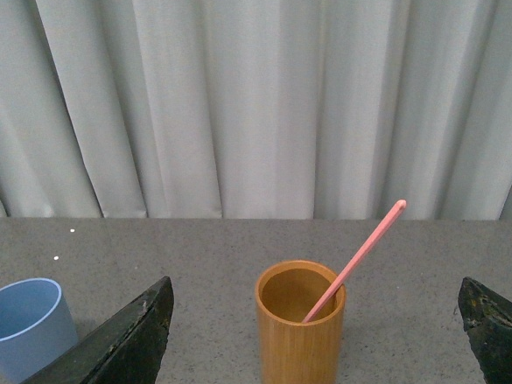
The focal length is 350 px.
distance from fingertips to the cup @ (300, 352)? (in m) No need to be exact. 0.21
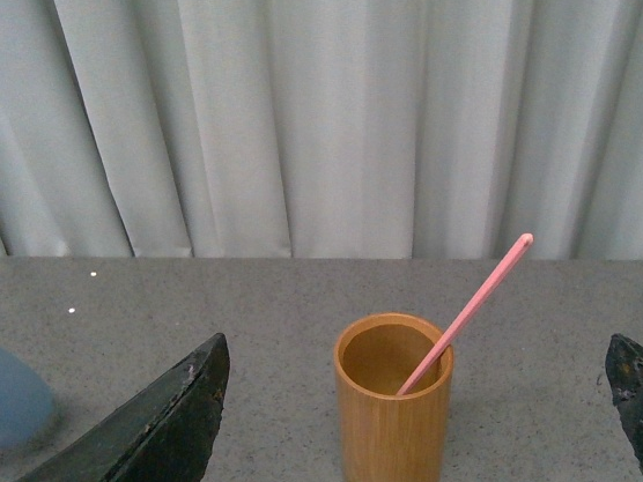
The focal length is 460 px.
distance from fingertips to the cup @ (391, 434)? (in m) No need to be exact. 0.22
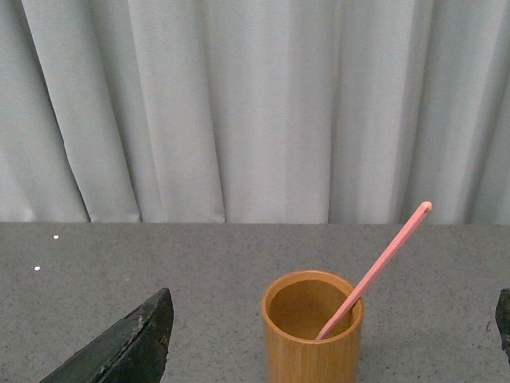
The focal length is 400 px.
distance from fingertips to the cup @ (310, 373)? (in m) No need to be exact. 0.22
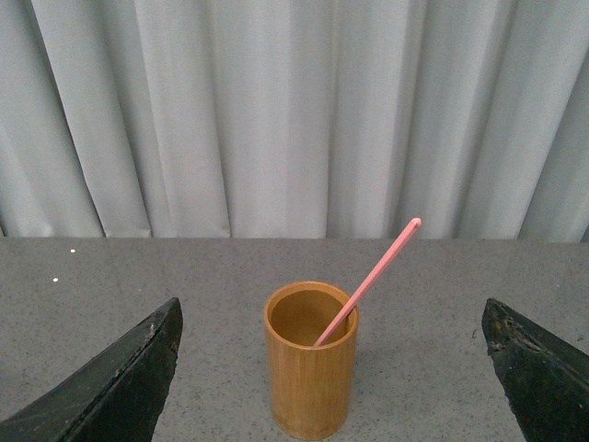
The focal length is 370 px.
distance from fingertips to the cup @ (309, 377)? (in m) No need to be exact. 0.22
